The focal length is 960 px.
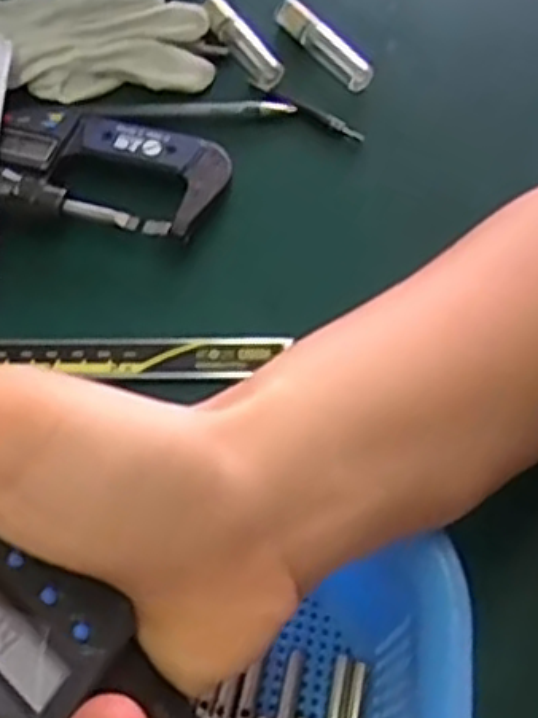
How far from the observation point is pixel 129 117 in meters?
0.415

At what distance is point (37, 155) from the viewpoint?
0.395 metres

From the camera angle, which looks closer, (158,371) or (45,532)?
(45,532)

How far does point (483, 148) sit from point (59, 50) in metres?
0.193

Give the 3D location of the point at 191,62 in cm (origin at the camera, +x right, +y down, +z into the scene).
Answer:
(-3.5, -13.5, 43.1)

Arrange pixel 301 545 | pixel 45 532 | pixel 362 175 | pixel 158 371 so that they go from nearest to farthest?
pixel 45 532 < pixel 301 545 < pixel 158 371 < pixel 362 175

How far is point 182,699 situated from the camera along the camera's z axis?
8.35 inches

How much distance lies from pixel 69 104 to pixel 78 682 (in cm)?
30.4

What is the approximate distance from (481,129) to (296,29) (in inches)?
3.78

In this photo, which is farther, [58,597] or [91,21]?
[91,21]

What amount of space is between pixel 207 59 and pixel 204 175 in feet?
0.243

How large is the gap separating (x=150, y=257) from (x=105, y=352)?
5.2 cm

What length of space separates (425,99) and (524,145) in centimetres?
4.8

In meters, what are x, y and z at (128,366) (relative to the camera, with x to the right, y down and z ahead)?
(-0.054, 0.003, 0.366)

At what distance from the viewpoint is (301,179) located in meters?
0.409

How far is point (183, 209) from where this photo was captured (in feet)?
1.265

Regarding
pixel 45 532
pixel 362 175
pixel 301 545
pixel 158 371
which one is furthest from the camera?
pixel 362 175

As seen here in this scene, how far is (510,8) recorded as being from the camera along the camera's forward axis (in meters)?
0.432

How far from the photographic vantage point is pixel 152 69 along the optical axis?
0.427 metres

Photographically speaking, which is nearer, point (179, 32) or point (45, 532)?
point (45, 532)

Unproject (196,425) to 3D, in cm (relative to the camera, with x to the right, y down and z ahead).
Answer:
(-1.5, 1.3, 19.4)

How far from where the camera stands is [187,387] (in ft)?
1.191

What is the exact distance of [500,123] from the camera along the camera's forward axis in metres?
0.425
